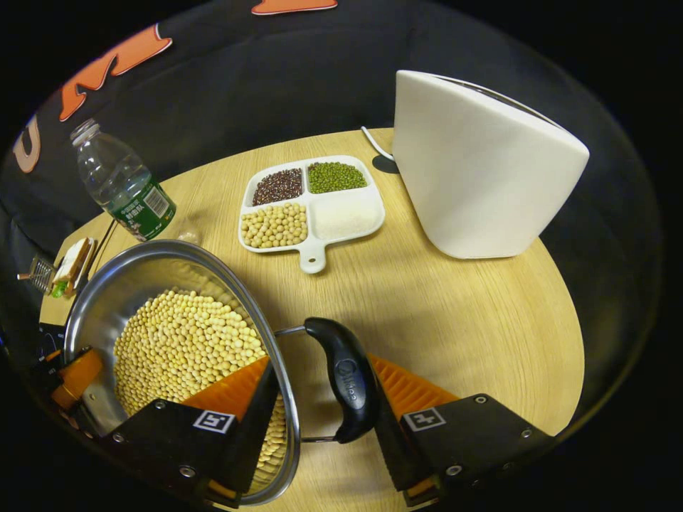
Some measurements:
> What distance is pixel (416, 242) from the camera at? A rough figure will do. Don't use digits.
Twenty-two centimetres.
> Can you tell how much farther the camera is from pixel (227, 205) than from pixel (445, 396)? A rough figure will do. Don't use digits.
Twenty-one centimetres.
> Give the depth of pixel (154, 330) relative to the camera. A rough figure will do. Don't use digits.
Seventeen centimetres.
